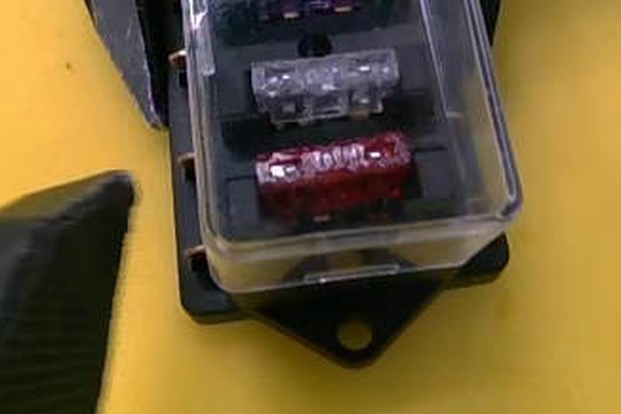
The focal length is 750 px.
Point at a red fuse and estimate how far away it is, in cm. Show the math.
Pixel: (330, 174)
Endpoints: (261, 191), (413, 164)
Size in the image = √((413 − 261)² + (191 − 164)²) = 154 px
True size ≈ 2.1 cm
Distance from the camera = focal length × true size / size in the image = 750 × 2.1 / 154 = 10.2 cm
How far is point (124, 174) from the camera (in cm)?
10.1
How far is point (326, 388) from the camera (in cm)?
11.0
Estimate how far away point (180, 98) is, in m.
0.120
